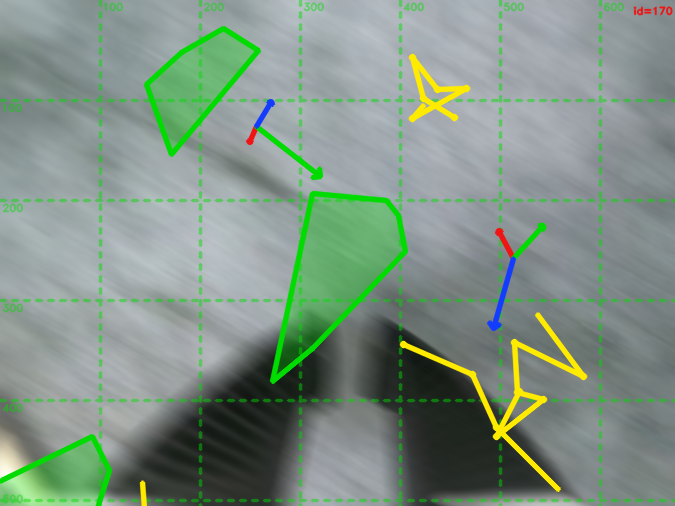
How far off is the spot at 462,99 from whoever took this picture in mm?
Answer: 127 mm
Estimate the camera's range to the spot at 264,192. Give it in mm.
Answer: 130 mm
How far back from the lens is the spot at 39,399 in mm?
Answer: 137 mm
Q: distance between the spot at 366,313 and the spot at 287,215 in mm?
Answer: 30 mm
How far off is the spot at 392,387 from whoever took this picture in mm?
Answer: 112 mm
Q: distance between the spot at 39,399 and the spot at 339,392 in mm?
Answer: 72 mm
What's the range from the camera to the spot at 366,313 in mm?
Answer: 133 mm
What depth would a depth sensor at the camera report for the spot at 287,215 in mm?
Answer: 131 mm
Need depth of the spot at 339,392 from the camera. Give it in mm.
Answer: 135 mm
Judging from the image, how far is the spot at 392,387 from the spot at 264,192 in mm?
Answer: 54 mm
